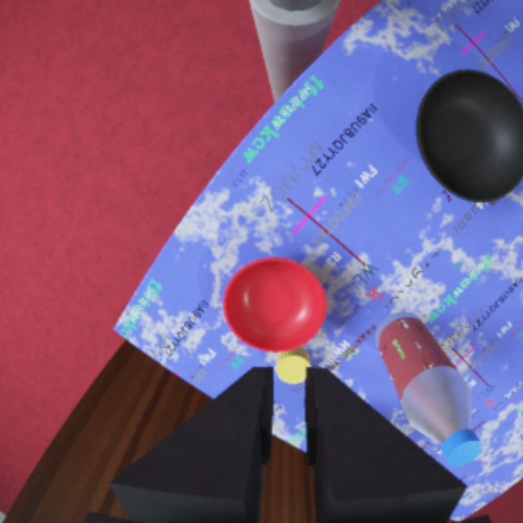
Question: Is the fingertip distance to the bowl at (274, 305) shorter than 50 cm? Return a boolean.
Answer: true

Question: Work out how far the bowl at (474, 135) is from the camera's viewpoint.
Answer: 29.3 cm

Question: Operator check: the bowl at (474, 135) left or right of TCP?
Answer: right

